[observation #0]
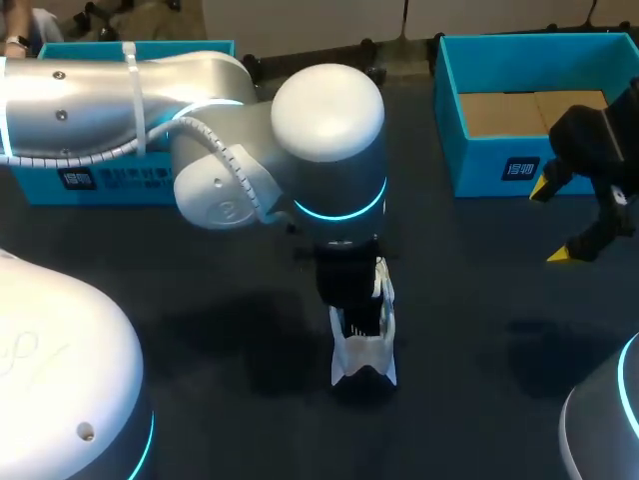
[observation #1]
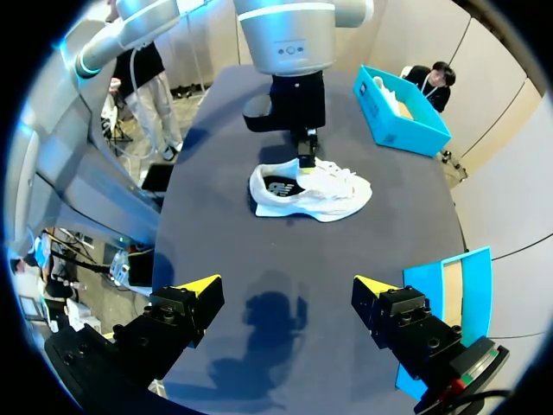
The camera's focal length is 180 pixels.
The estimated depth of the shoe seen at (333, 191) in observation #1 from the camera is thirty-five centimetres.
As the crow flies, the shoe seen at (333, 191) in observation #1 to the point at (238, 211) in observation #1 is twenty-three centimetres.
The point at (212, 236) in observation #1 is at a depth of forty centimetres.
